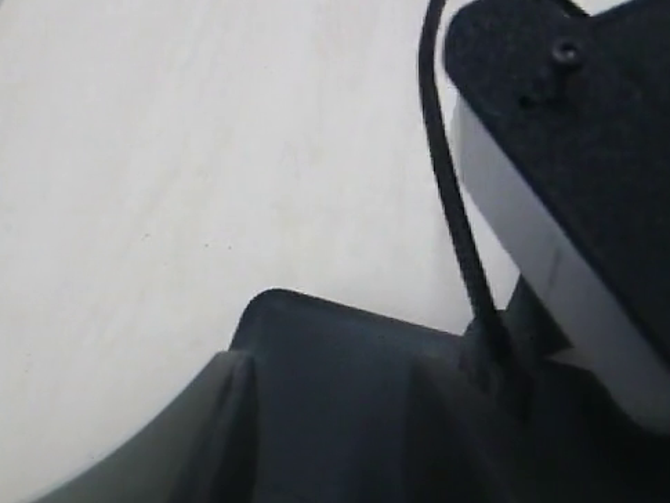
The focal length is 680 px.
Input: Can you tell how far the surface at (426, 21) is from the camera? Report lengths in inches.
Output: The surface at (426, 21) sits about 13.3 in away.
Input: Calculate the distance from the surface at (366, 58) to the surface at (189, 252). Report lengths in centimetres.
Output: The distance is about 13.4 cm.
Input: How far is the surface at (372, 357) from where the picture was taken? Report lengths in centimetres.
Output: Its depth is about 21.6 cm.
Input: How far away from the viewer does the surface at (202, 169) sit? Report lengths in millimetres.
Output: The surface at (202, 169) sits about 352 mm away.
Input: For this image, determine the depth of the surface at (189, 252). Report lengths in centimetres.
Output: The surface at (189, 252) sits about 33.2 cm away.
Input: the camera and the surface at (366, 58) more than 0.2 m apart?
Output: yes
